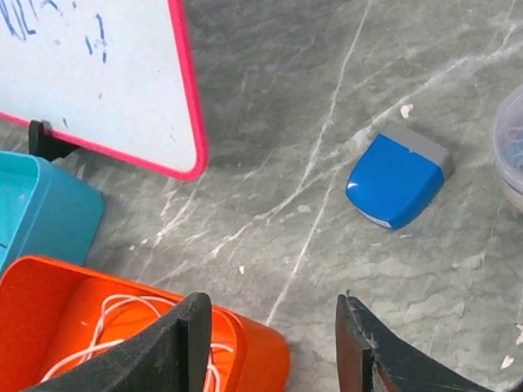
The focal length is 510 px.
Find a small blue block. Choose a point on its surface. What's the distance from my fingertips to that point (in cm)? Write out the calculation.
Where the fingertips would meet: at (272, 308), depth ≈ 14.9 cm
Small blue block: at (402, 169), depth ≈ 27.9 cm
Ahead = object depth - fingertip depth = 27.9 - 14.9 = 13.0 cm
Right of the fingertips ≈ 6.6 cm
Down from the fingertips ≈ -5.9 cm
Distance = √(ahead² + right² + down²) = √(13.0² + 6.6² + (-5.9)²) = 15.7 cm
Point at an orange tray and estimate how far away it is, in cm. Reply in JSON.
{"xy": [40, 320], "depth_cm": 35.0}
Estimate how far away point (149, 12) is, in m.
0.26
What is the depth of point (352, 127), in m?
0.33
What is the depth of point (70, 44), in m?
0.32
